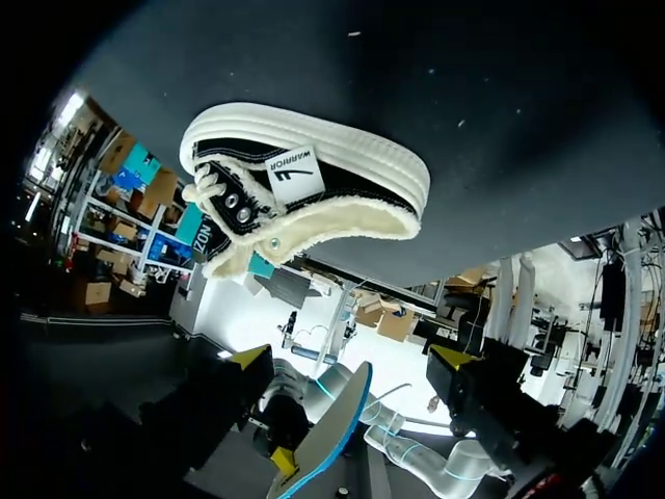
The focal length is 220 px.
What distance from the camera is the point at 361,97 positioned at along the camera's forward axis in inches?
4.07

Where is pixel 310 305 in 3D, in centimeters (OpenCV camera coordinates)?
(-55.6, 60.9, 326.0)

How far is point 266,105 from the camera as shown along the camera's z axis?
5.13 inches

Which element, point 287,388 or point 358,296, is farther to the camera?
point 358,296

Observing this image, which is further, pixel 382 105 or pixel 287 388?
pixel 287 388

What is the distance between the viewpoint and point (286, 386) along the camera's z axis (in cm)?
37.1

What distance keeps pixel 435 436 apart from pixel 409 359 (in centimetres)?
177.1

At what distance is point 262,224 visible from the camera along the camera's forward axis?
0.132 metres

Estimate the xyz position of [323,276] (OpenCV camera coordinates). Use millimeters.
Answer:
(-167, 79, 1578)

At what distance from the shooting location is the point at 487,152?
10.2 centimetres

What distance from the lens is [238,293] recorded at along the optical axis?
334.2cm

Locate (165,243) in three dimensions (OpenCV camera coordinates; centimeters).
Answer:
(-254.6, -30.1, 228.2)

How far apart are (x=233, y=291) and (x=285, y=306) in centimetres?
98.3

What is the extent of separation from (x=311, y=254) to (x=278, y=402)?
1.875ft

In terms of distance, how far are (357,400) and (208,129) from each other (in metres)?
0.269

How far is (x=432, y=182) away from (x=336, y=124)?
8.9 centimetres

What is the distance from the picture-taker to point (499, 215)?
15.4 centimetres

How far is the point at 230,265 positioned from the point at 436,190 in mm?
198

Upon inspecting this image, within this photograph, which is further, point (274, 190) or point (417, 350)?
point (417, 350)

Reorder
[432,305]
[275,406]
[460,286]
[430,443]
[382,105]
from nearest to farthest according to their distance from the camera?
[382,105]
[275,406]
[432,305]
[460,286]
[430,443]

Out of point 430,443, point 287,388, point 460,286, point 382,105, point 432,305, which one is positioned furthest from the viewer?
point 430,443

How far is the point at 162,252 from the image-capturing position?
2297 mm

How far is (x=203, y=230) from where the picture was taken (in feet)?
1.545
